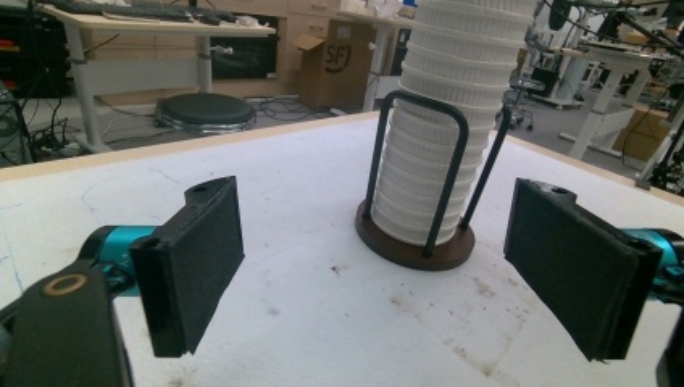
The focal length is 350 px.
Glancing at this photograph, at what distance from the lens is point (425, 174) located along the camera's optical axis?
258 mm

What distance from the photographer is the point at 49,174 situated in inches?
12.52

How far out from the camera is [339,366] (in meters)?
0.195

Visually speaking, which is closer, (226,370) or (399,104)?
(226,370)

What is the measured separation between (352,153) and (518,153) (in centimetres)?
29.7

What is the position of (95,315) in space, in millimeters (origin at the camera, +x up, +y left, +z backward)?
(-18, 37, -52)

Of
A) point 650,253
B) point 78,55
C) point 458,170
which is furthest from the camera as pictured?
point 78,55

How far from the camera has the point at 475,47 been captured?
0.216 metres

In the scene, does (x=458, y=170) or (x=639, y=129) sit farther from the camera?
(x=639, y=129)

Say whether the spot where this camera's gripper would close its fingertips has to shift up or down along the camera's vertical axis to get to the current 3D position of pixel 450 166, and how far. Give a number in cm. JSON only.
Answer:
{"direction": "up", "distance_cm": 2.5}

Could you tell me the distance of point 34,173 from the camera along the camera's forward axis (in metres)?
0.331

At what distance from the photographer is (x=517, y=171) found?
49.8 cm

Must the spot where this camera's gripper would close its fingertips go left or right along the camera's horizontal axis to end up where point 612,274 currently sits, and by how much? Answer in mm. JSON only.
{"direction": "right", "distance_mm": 42}

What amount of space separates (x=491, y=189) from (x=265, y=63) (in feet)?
8.758

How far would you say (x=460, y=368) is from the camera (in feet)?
0.675

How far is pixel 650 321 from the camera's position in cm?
26.5

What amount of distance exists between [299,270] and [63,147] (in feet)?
6.103

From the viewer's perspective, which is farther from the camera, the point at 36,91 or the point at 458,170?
the point at 36,91

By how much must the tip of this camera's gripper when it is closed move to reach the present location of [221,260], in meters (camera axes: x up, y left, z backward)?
(-0.009, 0.040, 0.026)

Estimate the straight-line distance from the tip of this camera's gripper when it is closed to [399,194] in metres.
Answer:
0.165

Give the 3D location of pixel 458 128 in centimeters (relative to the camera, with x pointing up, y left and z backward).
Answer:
(4.2, -7.6, -22.7)

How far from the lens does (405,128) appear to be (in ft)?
0.841

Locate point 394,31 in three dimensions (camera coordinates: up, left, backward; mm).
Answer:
(1053, -339, -2270)

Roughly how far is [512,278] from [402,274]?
9.5 cm

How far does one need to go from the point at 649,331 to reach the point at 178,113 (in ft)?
3.884

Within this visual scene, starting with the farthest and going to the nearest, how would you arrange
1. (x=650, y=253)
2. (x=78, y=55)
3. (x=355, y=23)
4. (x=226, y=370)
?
1. (x=355, y=23)
2. (x=78, y=55)
3. (x=226, y=370)
4. (x=650, y=253)

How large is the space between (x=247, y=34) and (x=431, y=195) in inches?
59.05
